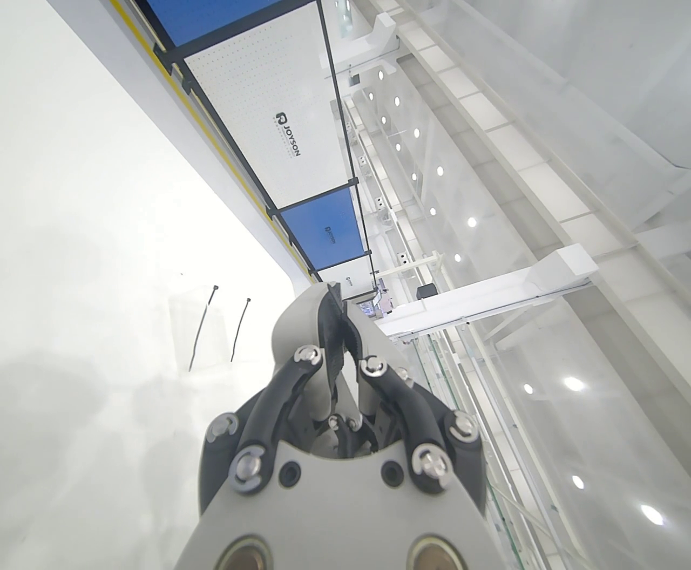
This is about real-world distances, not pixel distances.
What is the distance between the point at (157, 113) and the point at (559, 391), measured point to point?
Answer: About 455.0 centimeters
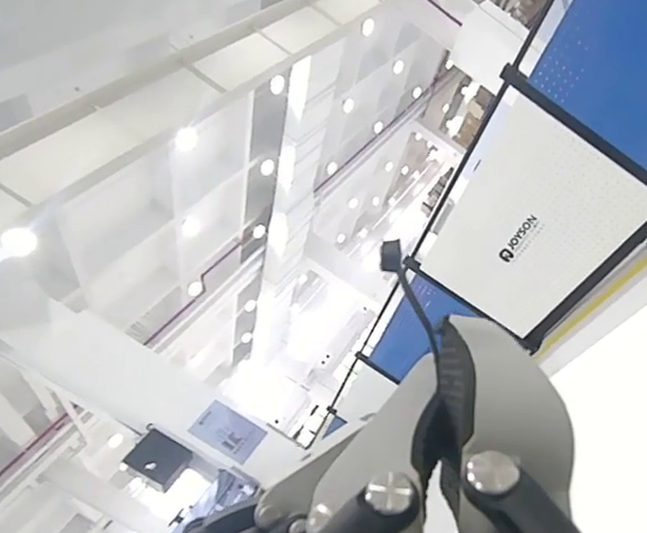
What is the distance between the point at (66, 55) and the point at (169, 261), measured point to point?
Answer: About 193.3 centimeters
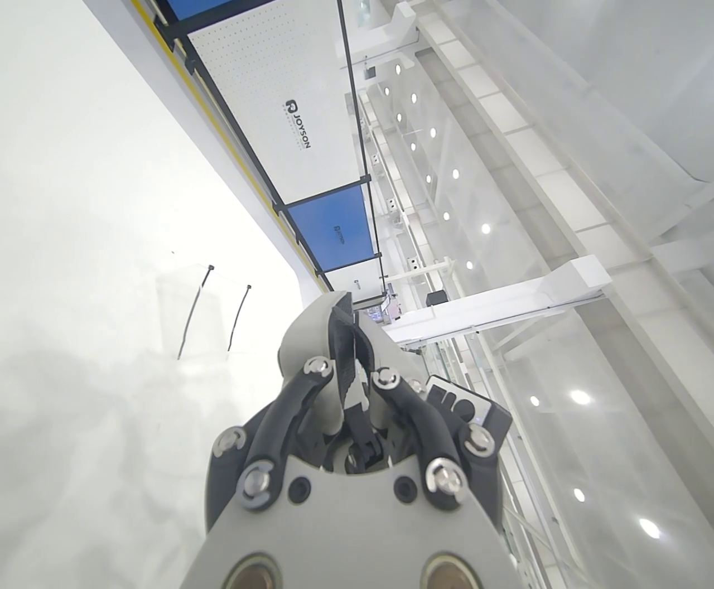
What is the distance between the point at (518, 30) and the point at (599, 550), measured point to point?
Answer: About 613.2 centimeters
